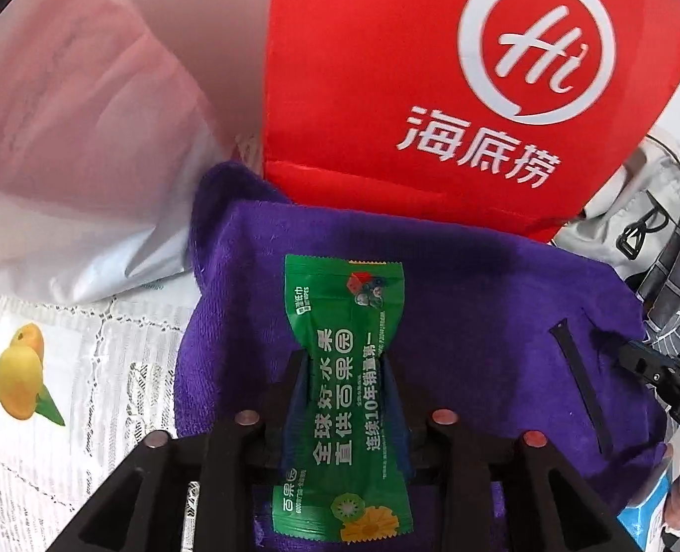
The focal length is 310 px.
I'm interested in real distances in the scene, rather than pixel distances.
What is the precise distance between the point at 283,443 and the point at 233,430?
14mm

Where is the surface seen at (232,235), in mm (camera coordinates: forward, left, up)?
(143, 53, 20)

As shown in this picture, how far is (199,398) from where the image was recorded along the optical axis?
0.105 metres

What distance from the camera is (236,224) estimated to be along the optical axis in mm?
146

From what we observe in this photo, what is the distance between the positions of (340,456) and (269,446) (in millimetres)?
39

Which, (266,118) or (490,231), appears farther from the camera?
(490,231)

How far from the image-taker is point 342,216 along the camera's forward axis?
6.41 inches

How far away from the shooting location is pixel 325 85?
4.40 inches

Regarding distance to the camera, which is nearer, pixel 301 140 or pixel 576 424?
pixel 301 140

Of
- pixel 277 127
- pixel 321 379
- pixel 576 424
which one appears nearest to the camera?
pixel 321 379

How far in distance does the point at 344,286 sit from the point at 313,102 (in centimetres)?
8.4

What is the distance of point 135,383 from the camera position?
5.04 inches

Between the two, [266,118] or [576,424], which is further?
[576,424]

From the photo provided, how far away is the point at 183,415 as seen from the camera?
9.8 centimetres

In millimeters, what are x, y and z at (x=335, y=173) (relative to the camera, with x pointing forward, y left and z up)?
(157, 2, 55)

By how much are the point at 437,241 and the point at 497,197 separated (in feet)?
0.156

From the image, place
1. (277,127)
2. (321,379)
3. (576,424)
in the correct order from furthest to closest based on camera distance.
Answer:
(576,424), (277,127), (321,379)

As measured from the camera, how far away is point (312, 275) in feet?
0.432

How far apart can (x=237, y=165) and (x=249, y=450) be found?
134 millimetres

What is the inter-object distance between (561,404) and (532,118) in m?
0.193

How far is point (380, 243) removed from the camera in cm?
16.9

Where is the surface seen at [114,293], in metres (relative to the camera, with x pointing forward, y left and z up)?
(0.132, 0.122, -0.009)

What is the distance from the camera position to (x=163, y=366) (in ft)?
0.450
